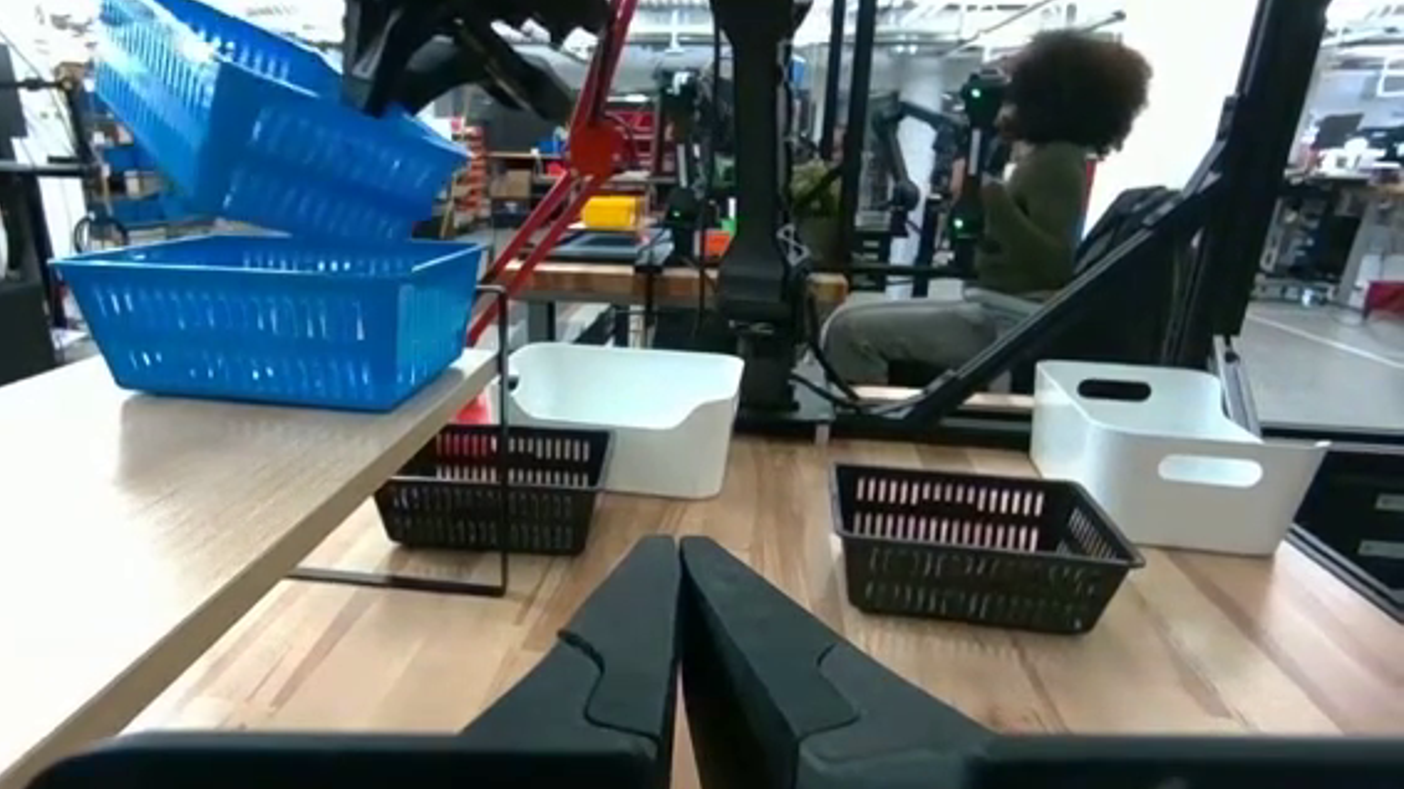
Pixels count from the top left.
Someone wants to drag the blue basket near (249, 318) to the black bin near (993, 552). Do they drag it right or left in the picture?
a) left
b) right
Answer: b) right
To reach the blue basket near (249, 318), which vertical direction in the picture must the black bin near (993, 552) travel?
a) up
b) down
Answer: a) up
